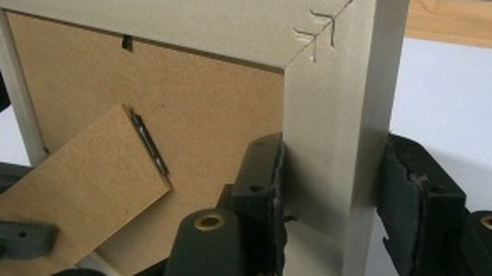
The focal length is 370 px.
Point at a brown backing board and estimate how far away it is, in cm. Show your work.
Location: (97, 183)
Endpoints: (34, 171), (93, 248)
Apparent size = sqrt((93 - 34)**2 + (248 - 171)**2) = 97 px
Actual size ~ 4.8 cm
Depth = focal length * actual size / apparent size = 370 * 4.8 / 97 = 18.3 cm
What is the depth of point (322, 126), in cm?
8.8
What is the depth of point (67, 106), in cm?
20.4
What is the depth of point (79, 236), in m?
0.185
